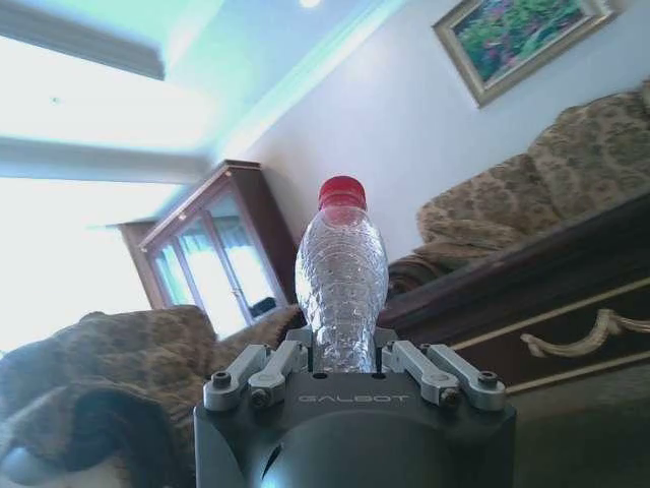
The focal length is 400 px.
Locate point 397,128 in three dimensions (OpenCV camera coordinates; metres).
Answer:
(0.573, -0.872, 2.917)

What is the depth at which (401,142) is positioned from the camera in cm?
290.8

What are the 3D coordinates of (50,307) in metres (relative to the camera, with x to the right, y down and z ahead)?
(-2.367, 0.530, 3.467)

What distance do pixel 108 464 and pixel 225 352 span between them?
3.071 feet

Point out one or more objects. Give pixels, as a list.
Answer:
- plastic bottle (341,284)

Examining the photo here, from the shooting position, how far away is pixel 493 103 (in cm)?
253.9

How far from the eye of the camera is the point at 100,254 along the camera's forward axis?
394.7cm

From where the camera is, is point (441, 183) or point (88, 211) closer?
point (441, 183)

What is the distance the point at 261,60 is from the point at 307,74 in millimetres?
412

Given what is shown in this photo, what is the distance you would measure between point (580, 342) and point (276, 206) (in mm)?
3157

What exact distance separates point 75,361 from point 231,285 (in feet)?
6.131

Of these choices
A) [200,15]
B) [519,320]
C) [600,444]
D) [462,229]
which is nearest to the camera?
[519,320]

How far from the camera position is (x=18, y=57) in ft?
7.260

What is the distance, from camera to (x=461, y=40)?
2.596 meters

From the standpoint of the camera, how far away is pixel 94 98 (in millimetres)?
2722

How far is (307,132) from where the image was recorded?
3.374 m

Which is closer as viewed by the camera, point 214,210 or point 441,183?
point 441,183

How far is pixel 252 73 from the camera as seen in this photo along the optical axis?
10.431 ft
